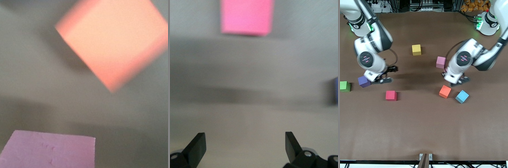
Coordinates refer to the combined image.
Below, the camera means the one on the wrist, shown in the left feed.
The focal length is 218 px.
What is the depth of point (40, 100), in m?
0.239
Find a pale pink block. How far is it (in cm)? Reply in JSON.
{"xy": [47, 164], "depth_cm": 13.5}
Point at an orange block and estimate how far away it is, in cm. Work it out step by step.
Position in the image: (116, 35)
Edge pixels: (79, 57), (150, 0)
Apparent size = √((150 - 79)² + (57 - 0)²) = 91 px
Real size ≈ 6.1 cm
Distance from the camera = focal length × real size / apparent size = 218 × 6.1 / 91 = 14.6 cm
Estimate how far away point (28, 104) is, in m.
0.242
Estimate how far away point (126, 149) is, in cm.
25.5
